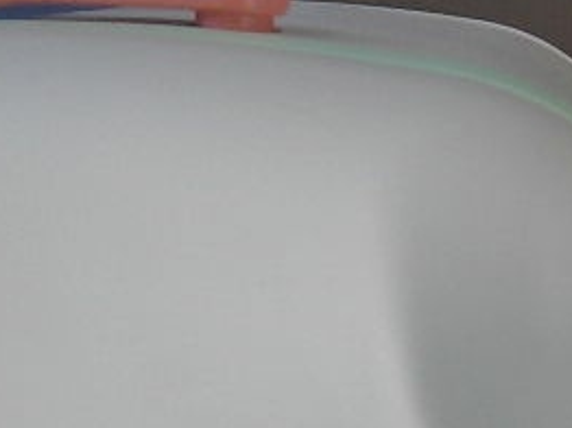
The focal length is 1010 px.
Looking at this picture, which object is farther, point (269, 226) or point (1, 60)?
point (1, 60)

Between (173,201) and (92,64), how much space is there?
35 millimetres

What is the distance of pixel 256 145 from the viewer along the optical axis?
18.5 centimetres

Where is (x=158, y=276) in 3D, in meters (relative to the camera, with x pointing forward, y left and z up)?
(0.186, 0.023, -0.011)

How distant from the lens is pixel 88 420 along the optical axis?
189 millimetres

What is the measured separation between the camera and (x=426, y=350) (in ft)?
0.571

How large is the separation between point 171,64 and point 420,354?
0.074 m

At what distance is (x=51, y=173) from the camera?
19.1 centimetres

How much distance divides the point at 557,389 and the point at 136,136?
9.0 centimetres

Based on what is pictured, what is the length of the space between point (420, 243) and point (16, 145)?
0.255 ft

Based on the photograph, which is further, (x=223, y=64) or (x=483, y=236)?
(x=223, y=64)

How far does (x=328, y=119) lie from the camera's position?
0.185 m

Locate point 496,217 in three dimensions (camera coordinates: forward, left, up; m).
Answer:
(0.177, -0.037, -0.001)

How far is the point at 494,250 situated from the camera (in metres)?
0.176

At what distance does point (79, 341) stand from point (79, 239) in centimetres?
1.9

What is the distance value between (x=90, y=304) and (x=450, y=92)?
0.077 m

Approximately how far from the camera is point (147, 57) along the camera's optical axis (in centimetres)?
20.0

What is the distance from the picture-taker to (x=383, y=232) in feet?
0.577

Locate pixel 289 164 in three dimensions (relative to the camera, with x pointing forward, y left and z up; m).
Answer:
(0.182, -0.001, 0.009)

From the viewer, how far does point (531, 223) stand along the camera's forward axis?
0.178 meters

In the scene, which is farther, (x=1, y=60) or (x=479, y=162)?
(x=1, y=60)
